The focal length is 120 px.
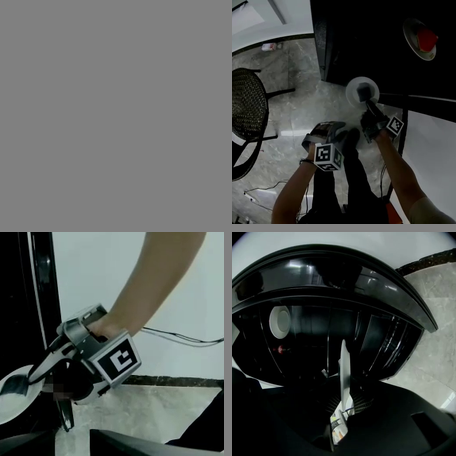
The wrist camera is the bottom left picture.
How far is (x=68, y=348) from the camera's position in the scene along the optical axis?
0.596ft

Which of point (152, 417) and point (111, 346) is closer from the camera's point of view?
point (111, 346)

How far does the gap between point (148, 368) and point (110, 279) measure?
58.7cm

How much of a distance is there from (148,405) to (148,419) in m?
0.11

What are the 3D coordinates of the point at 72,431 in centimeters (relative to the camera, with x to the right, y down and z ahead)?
(-16.7, 42.5, 46.0)

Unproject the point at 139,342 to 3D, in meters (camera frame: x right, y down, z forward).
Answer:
(0.164, -0.009, 0.764)

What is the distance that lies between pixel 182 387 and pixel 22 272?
1.18 meters

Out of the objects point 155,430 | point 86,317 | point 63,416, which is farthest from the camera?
point 155,430

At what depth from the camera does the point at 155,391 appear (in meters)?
0.86

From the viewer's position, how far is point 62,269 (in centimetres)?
55.9

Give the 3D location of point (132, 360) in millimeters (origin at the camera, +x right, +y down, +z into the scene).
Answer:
(28, 22, 162)

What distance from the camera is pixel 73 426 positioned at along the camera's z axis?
17.95 inches

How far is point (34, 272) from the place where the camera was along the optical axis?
23.8cm

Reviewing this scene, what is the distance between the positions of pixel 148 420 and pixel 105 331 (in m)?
0.65

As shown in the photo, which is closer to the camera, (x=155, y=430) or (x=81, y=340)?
(x=81, y=340)

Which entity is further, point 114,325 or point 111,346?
point 114,325

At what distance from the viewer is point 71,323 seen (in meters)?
0.18

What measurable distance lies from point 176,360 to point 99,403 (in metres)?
0.60

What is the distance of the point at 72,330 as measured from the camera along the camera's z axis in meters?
0.17

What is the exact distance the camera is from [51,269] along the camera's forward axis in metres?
0.25

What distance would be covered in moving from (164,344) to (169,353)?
0.273ft

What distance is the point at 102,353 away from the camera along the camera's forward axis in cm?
13.7

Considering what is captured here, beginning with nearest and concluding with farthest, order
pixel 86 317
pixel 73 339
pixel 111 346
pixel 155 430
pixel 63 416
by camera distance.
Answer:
pixel 111 346 < pixel 73 339 < pixel 86 317 < pixel 63 416 < pixel 155 430
